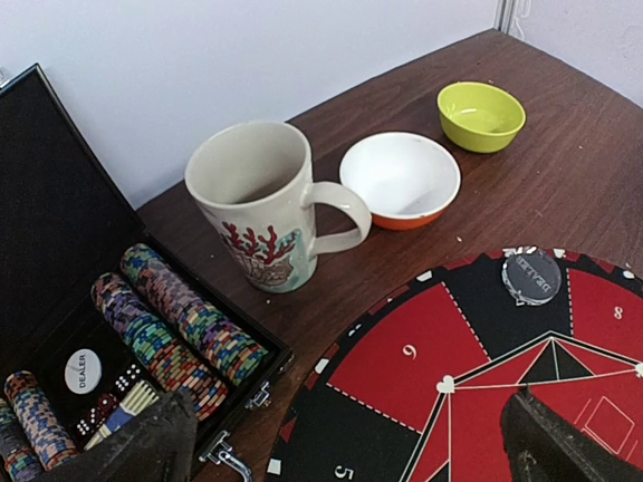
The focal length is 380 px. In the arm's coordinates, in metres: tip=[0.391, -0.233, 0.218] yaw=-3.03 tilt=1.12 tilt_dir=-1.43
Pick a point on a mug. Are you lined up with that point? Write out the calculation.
Mug: pixel (248, 177)
Spot straight below the gripper: (363, 460)
Offset right in the picture ≈ -0.093 m
Offset up in the picture ≈ 0.210 m
Picture right, in the arm's axes = (cos(yaw), sin(yaw)) = (cos(-3.03), sin(-3.03)) = (-0.994, -0.111)
Picture up, in the arm's axes = (-sin(yaw), cos(yaw)) = (0.111, -0.994)
Move = offset right × picture right + offset up × picture up = -0.093 × (-0.994, -0.111) + 0.210 × (0.111, -0.994) = (0.116, -0.198) m
New position = tip + move = (0.391, -0.233) + (0.116, -0.198) = (0.507, -0.431) m
Length of the move = √(0.116² + (-0.198)²) = 0.229 m
Lined up (within 0.02 m)? 0.229 ≥ 0.02, so no
